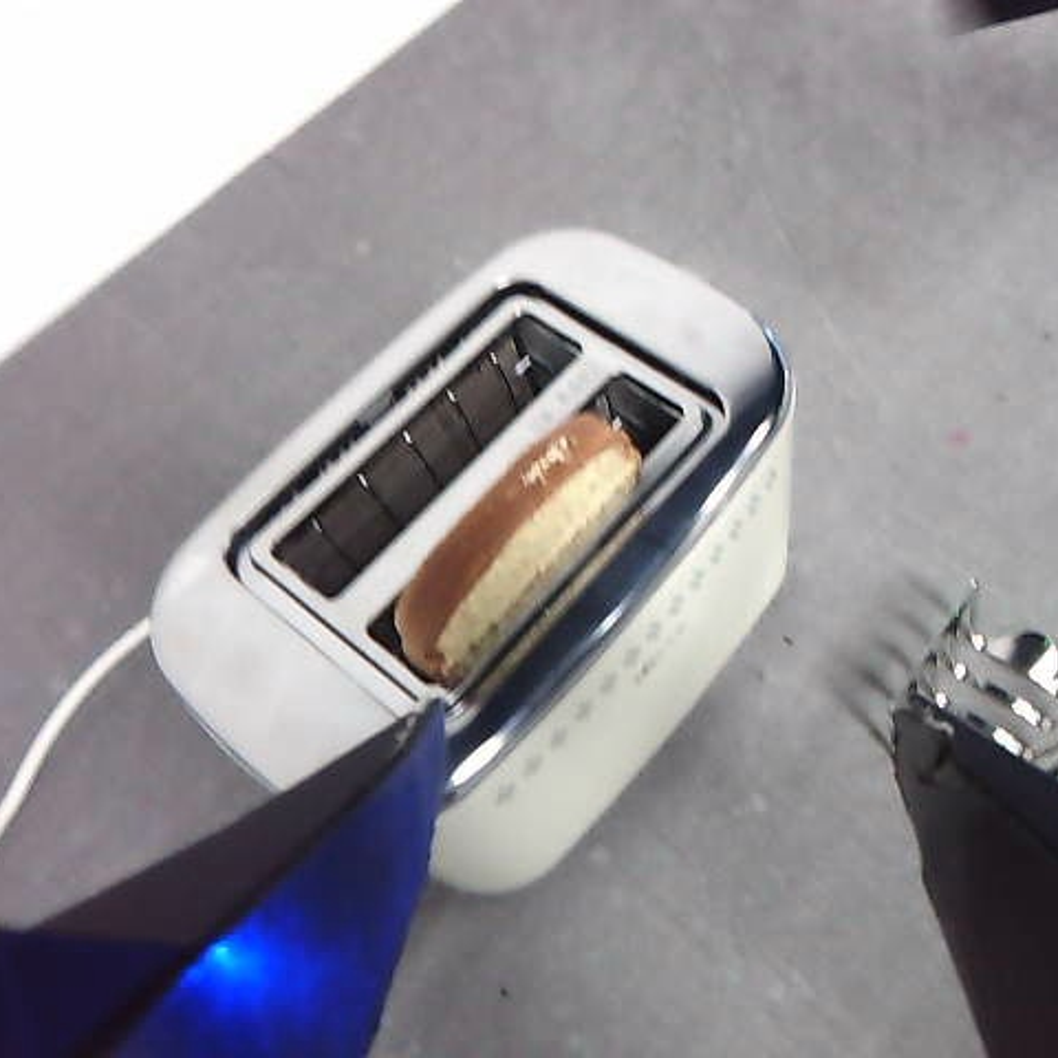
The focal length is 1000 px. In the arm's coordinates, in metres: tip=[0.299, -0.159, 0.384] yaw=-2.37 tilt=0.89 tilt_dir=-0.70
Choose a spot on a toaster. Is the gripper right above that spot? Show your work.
Toaster: pixel (611, 726)
Spot straight below the gripper: (785, 1003)
Gap right in the picture ~ -0.060 m
Gap up in the picture ~ 0.092 m
Picture right, in the arm's axes = (cos(yaw), sin(yaw)) = (cos(-2.37), sin(-2.37)) = (-0.717, -0.697)
Picture up, in the arm's axes = (-sin(yaw), cos(yaw)) = (0.697, -0.717)
Move = gap right * picture right + gap up * picture up = -0.060 * (-0.717, -0.697) + 0.092 * (0.697, -0.717) = (0.107, -0.024) m
Target = tip + move = (0.299, -0.159) + (0.107, -0.024) = (0.406, -0.183) m
Distance to move = sqrt(0.107**2 + (-0.024)**2) = 0.110 m
Lined up (within 0.02 m)? 0.110 >= 0.02, so no
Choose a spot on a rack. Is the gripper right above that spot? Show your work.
Rack: pixel (1012, 686)
Spot straight below the gripper: (785, 1003)
Gap right in the picture ~ 0.123 m
Gap up in the picture ~ 0.142 m
Picture right, in the arm's axes = (cos(yaw), sin(yaw)) = (cos(-2.37), sin(-2.37)) = (-0.717, -0.697)
Picture up, in the arm's axes = (-sin(yaw), cos(yaw)) = (0.697, -0.717)
Move = gap right * picture right + gap up * picture up = 0.123 * (-0.717, -0.697) + 0.142 * (0.697, -0.717) = (0.011, -0.188) m
Target = tip + move = (0.299, -0.159) + (0.011, -0.188) = (0.310, -0.347) m
Distance to move = sqrt(0.011**2 + (-0.188)**2) = 0.188 m
Lined up (within 0.02 m)? 0.188 >= 0.02, so no
